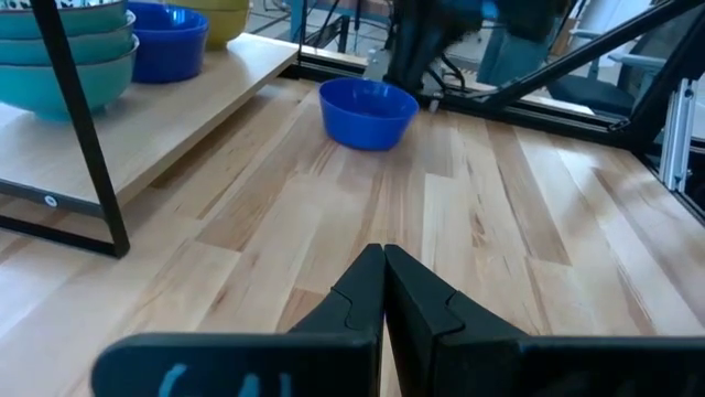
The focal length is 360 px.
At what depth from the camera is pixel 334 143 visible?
0.417 m

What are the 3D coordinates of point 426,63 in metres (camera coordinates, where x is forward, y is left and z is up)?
(0.513, -0.104, 0.199)

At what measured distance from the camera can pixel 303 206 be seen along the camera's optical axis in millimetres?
317

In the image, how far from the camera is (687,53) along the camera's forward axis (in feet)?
1.536

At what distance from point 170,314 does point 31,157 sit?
0.489ft

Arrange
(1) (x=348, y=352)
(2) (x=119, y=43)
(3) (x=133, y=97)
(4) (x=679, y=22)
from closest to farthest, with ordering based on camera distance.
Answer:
(1) (x=348, y=352), (2) (x=119, y=43), (3) (x=133, y=97), (4) (x=679, y=22)

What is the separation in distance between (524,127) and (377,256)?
1.787ft

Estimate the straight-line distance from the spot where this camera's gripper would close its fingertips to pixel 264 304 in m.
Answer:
0.147

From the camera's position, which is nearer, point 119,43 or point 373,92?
point 119,43

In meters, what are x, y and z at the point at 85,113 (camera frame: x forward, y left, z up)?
(0.183, 0.140, 0.046)

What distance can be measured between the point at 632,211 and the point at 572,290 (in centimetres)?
19.5

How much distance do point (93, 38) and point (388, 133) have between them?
0.904 ft

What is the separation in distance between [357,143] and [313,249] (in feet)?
0.564

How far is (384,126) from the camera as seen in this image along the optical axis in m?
0.397

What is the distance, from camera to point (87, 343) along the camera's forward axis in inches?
7.62

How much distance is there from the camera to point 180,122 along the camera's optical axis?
12.16 inches

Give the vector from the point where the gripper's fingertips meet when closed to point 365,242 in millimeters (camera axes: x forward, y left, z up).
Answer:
(184, 2, -14)

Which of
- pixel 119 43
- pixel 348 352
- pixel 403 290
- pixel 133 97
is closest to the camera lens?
pixel 348 352

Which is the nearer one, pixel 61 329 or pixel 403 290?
pixel 403 290

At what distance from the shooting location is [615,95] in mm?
1981

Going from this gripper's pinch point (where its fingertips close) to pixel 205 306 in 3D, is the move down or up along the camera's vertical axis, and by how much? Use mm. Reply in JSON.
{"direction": "down", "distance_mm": 46}

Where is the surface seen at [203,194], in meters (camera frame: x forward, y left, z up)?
(0.308, 0.131, 0.006)

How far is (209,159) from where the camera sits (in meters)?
0.352

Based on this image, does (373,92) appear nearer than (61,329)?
No

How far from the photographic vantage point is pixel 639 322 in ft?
0.887

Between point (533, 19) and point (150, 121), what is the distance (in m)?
0.332

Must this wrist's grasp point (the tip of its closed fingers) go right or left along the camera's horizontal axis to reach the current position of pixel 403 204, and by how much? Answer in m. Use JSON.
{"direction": "right", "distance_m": 0.037}
